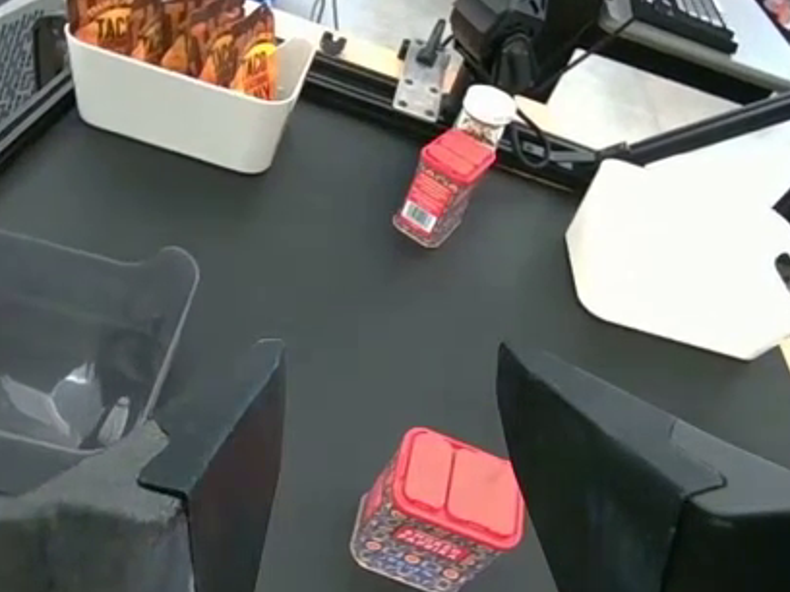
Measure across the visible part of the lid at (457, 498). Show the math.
True size ≈ 4.4 cm
Endpoints: (445, 529), (477, 450)
Size in the image = sqrt((477 - 445)^2 + (529 - 450)^2) = 85 px
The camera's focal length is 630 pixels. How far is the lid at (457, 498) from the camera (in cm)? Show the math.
Distance from the camera = focal length * true size / size in the image = 630 * 4.4 / 85 = 32.6 cm
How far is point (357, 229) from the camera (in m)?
0.551
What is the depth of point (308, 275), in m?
0.498
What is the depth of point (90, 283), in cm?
39.0
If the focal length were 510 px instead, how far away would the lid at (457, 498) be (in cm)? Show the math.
Distance from the camera = focal length * true size / size in the image = 510 * 4.4 / 85 = 26.4 cm
